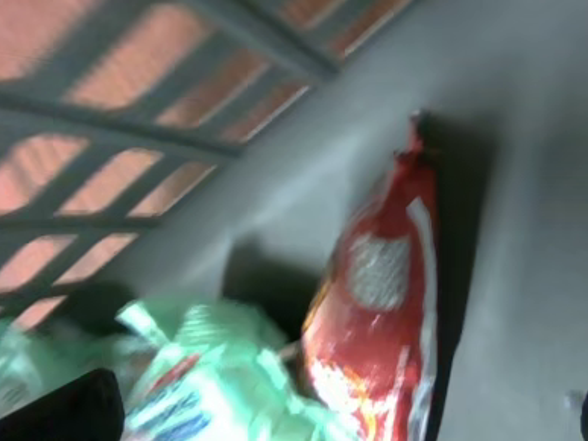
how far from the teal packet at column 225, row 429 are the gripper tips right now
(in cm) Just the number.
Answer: 5.2
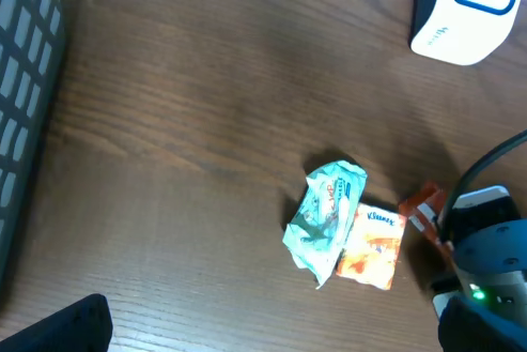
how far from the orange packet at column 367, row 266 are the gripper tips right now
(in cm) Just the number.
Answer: 24.8
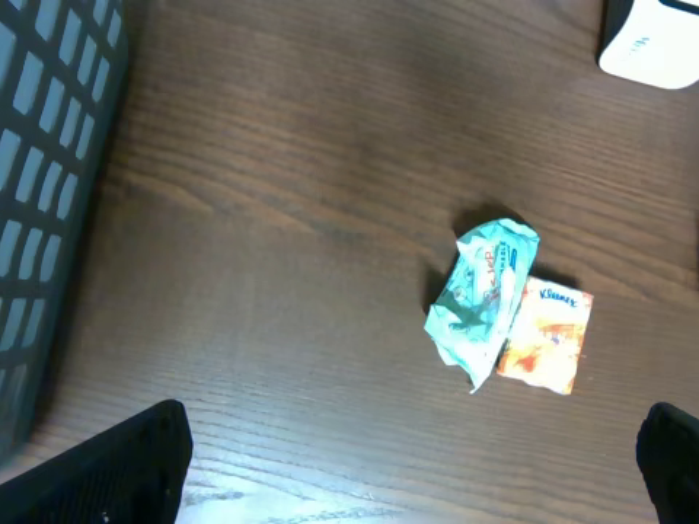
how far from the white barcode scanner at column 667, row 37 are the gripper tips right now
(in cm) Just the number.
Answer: 38.5
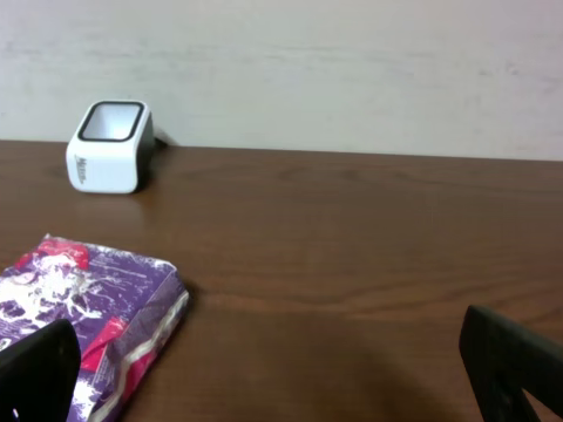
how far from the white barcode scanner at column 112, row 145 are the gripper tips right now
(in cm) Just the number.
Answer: 42.3
